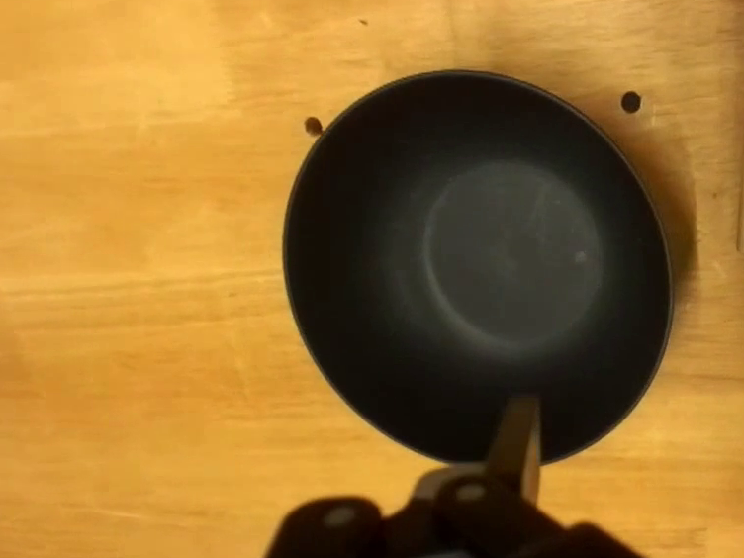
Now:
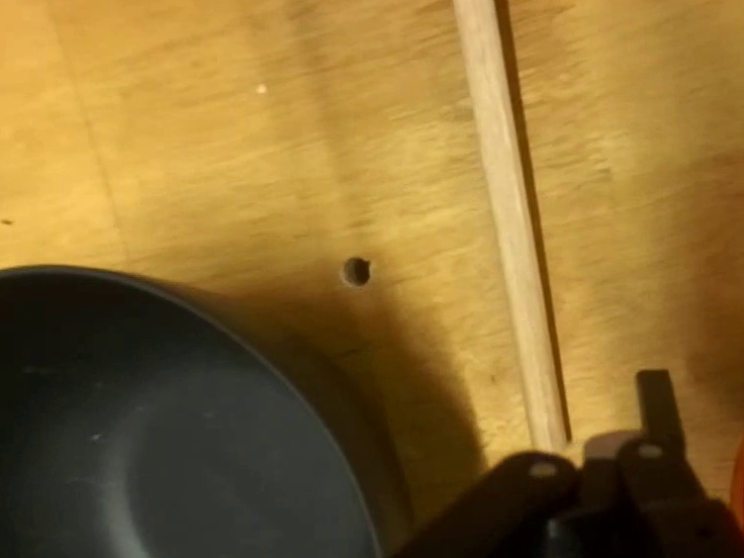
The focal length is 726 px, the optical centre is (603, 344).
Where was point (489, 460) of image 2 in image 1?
[699, 252]
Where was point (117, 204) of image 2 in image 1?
[455, 22]
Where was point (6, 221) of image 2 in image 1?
[363, 21]
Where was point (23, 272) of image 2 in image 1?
[455, 73]
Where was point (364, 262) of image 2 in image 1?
[637, 96]
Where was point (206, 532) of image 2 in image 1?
[481, 275]
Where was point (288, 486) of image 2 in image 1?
[548, 250]
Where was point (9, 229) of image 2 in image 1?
[364, 28]
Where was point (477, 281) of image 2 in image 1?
[718, 123]
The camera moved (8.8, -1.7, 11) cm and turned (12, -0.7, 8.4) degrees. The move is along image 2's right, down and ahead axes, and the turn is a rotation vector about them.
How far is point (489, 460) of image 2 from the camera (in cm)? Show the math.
Same point in image 1: (699, 252)
Lens distortion: small
Without the rotation = (699, 252) rotated by (-12, 0.7, -8.4) degrees = (704, 390)
Shift in x = 704 − 489 = 215 px
Pixels from centre = 704 − 603 = 101 px
Depth = (focal length × move right − pixels from centre × move ahead) / shift = (726 × 8.8 − 101 × 11) / 215 = (6388.8 − 1111) / 215 = 5277.8 / 215 = 24.5 cm
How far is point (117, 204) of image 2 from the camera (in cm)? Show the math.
Same point in image 1: (455, 22)
Lens distortion: small
Without the rotation = (455, 22) rotated by (-12, 0.7, -8.4) degrees = (441, 213)
Shift in x = 441 − 117 = 324 px
Pixels from centre = 441 − 603 = -162 px
Depth = (focal length × move right − pixels from centre × move ahead) / shift = (726 × 8.8 − (-162) × 11) / 324 = (6388.8 − (-1782)) / 324 = 8170.8 / 324 = 25.2 cm
